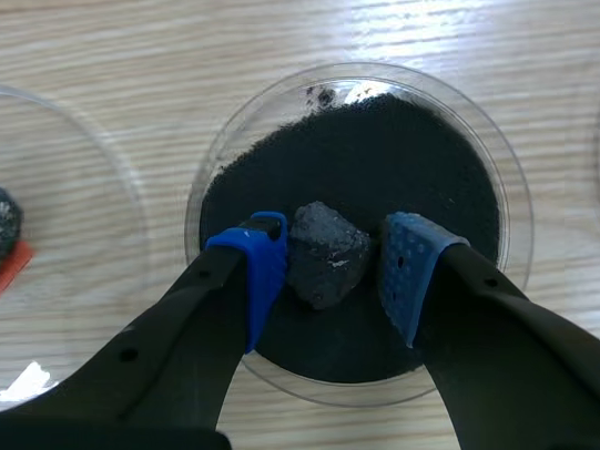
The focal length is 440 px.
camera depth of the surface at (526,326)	0.082 m
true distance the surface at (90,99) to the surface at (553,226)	0.146 m
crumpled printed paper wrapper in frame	no
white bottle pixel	not in the image
